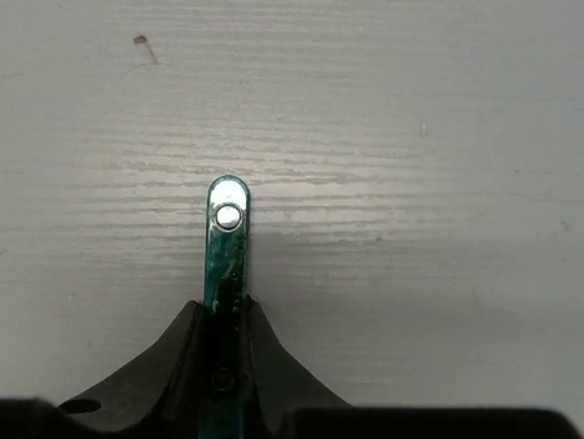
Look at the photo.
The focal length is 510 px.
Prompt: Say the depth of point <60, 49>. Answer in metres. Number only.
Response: 0.147

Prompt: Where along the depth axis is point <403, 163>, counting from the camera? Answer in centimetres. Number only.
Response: 15.3

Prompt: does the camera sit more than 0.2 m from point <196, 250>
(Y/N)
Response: N.

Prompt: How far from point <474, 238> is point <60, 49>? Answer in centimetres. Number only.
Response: 13.4

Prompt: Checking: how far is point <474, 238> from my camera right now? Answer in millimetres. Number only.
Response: 153

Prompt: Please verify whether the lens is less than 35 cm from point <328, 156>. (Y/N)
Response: Y.

